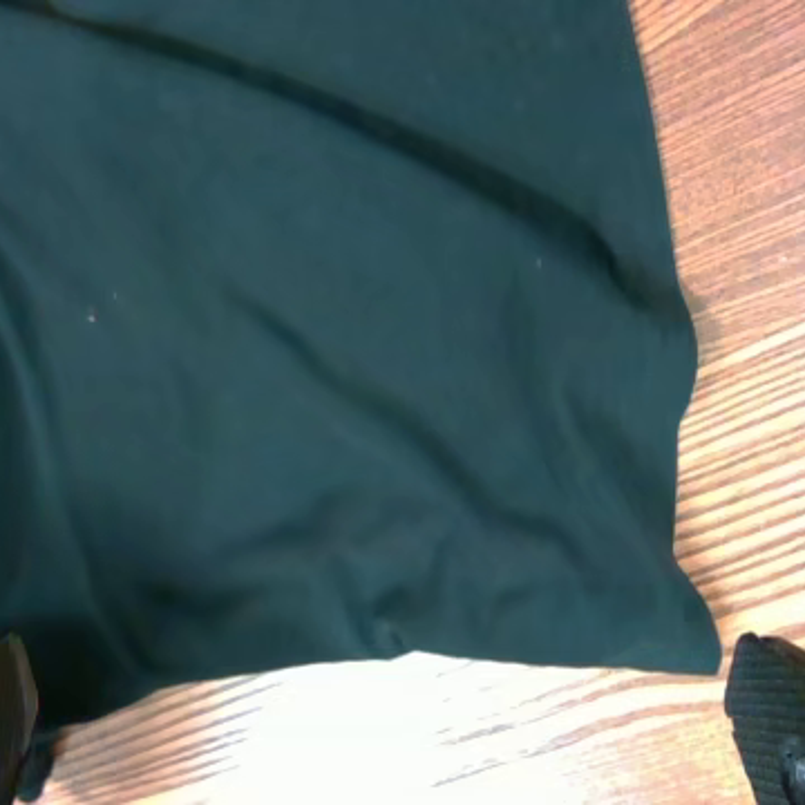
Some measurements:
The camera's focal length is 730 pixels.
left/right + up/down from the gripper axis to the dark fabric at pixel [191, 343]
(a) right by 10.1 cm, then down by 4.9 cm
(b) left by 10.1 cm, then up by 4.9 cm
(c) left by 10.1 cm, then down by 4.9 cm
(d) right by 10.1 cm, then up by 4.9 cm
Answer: (c)
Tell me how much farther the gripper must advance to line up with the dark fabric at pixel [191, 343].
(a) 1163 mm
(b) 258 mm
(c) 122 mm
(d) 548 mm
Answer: (b)
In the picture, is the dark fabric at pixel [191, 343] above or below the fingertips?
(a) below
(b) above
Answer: (b)
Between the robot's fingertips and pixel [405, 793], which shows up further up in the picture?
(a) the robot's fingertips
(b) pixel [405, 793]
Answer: (a)
